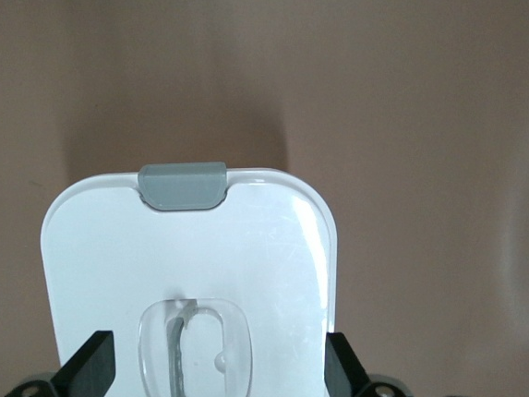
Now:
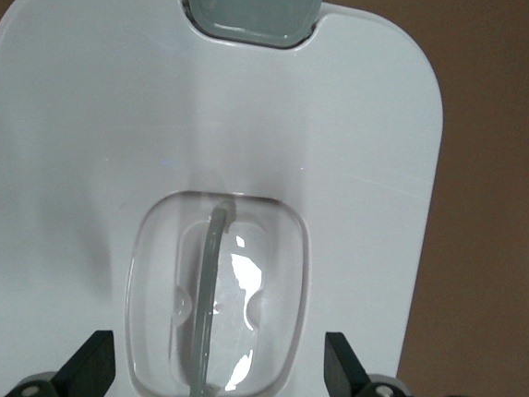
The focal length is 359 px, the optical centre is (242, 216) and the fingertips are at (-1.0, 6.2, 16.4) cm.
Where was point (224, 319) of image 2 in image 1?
[202, 368]
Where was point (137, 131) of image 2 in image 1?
[129, 271]
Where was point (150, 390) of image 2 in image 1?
out of view
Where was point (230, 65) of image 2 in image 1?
[177, 224]
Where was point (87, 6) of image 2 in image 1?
[88, 210]
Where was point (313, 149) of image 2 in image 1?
[240, 265]
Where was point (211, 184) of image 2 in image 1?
[179, 294]
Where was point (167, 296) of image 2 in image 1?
[164, 357]
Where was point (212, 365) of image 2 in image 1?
[199, 395]
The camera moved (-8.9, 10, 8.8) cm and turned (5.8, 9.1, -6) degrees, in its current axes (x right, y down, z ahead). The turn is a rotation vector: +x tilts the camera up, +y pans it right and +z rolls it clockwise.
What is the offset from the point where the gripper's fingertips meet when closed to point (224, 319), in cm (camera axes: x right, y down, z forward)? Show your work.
Same point in image 1: (202, 368)
Lens distortion: small
With the camera's turn undone = (202, 368) rotated by (-5.8, -9.1, 6) degrees = (120, 411)
Disparity in x = 120 - 224 = -104 px
Pixels from centre = 120 - 242 = -122 px
Depth = (focal length * move right - pixels from centre * move ahead) / disparity = (359 * (-8.9) - (-122) * 8.8) / (-104) = (-3195.1 - (-1073.6)) / (-104) = -2121.5 / (-104) = 20.4 cm
Right of the camera = (x - centre x) * depth / focal length = (224 - 242) * 20.4 / 359 = -1.0 cm
Down from the camera = (y - centre y) * depth / focal length = (319 - 216) * 20.4 / 359 = 5.9 cm
From the fingertips = (right, down, depth) - fingertips = (-1.0, 5.9, 20.4) - (-1.0, 6.2, 16.4) = (0.0, -0.3, 4.0) cm
Would closing now pinch that exact spot? no
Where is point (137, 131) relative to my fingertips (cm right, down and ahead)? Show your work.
Same point in image 1: (129, 271)
Lens distortion: small
With the camera's turn undone = (129, 271) rotated by (-5.8, -9.1, 6) degrees = (52, 298)
Disparity in y = 298 - 131 = 167 px
Pixels from centre = 298 - 216 = 82 px
Depth = (focal length * move down - pixels from centre * move ahead) / disparity = (359 * 10 - 82 * 8.8) / 167 = (3590 - 721.6) / 167 = 2868.4 / 167 = 17.2 cm
Right of the camera = (x - centre x) * depth / focal length = (137 - 242) * 17.2 / 359 = -5.0 cm
Down from the camera = (y - centre y) * depth / focal length = (131 - 216) * 17.2 / 359 = -4.1 cm
From the fingertips = (right, down, depth) - fingertips = (-5.0, -4.1, 17.2) - (-1.0, 6.2, 16.4) = (-4.0, -10.3, 0.8) cm
Would closing now pinch that exact spot? no
